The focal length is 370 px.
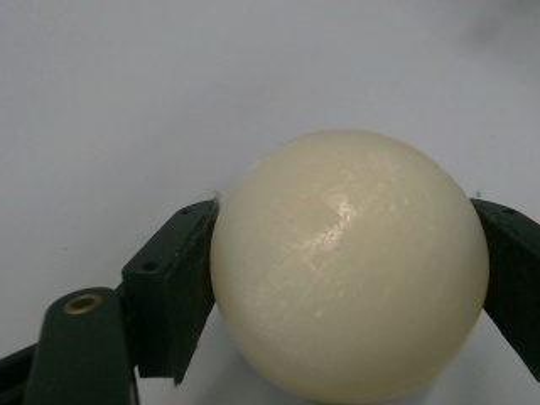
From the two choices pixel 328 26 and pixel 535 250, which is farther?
pixel 328 26

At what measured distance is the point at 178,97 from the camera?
0.549ft

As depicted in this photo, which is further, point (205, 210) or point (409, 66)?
point (409, 66)

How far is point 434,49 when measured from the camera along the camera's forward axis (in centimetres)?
17.2

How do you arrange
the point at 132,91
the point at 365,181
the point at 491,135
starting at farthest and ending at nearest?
the point at 132,91 → the point at 491,135 → the point at 365,181

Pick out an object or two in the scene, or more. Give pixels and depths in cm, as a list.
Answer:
- cream-coloured ball [350,262]: 7.1 cm

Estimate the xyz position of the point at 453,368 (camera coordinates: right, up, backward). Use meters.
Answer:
(0.058, -0.053, -0.111)

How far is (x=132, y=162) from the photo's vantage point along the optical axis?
15.3cm

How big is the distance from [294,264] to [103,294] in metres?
0.04

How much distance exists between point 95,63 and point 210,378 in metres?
0.15

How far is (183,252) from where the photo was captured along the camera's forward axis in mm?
76

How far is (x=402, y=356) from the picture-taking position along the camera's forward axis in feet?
0.22

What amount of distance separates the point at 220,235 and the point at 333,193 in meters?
0.03

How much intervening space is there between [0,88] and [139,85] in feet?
0.20

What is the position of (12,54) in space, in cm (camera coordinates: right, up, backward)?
(-12.2, 7.0, -18.5)

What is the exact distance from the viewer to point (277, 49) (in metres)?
0.18

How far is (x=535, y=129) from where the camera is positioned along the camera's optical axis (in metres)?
0.15

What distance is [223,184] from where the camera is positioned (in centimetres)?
14.6
